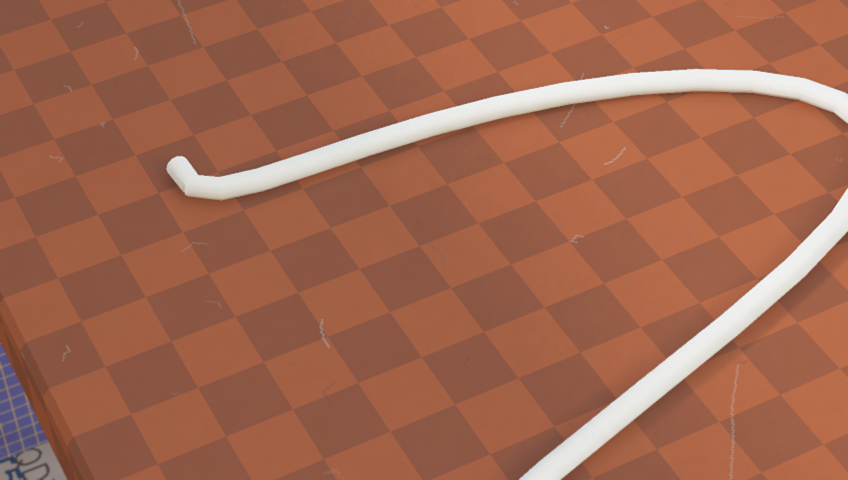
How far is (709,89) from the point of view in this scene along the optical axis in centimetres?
51.6

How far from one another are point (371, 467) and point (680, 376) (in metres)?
0.075

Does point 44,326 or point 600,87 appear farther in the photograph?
point 600,87

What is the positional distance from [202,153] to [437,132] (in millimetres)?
63

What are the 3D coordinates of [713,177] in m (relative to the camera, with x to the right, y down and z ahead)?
(0.076, -0.016, 0.495)

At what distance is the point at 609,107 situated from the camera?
516 mm

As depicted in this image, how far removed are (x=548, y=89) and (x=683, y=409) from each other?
112 mm

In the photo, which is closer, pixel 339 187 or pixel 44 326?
pixel 44 326

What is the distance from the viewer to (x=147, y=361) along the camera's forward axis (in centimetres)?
45.4

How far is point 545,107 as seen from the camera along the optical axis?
1.684ft

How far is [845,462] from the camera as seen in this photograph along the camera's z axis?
426mm

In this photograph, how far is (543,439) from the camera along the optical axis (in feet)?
1.422

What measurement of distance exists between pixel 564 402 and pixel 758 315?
0.176 feet

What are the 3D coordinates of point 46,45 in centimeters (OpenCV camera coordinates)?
(-10.8, -5.6, 54.2)

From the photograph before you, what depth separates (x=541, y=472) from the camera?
41.9 cm

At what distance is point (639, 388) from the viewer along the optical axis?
0.435 meters

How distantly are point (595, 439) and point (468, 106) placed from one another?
11.8cm

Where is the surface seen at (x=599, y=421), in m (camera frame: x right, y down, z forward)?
(0.040, 0.041, 0.429)

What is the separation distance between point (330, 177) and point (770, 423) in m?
0.136

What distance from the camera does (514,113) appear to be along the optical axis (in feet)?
1.678
